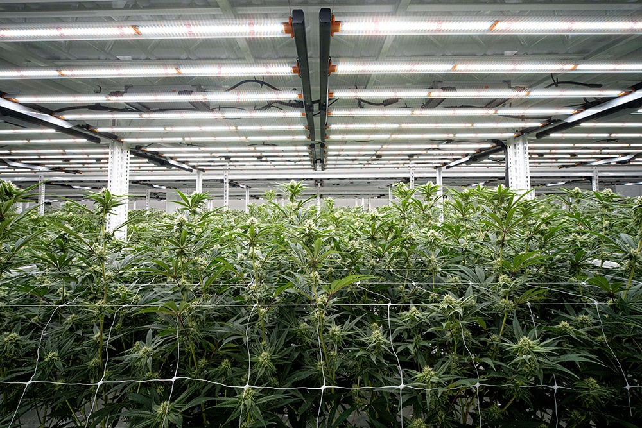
<question>Give me the longest visible dimension of the glowing light tube at (160,98). Use cm. Roughly is fine. Write numbers in words.</question>
<answer>One hundred five centimetres.</answer>
<question>How long is the led grow light bar at (476,94) at its longest point (cm)? Roughly is fine. Write numbers in words.</question>
<answer>One hundred eight centimetres.</answer>
<question>Now find how far the white vertical post at (119,186) is from the led grow light bar at (476,94). Use cm. Roughly is fine. Write numbers in words.</question>
<answer>One hundred seventy-three centimetres.</answer>
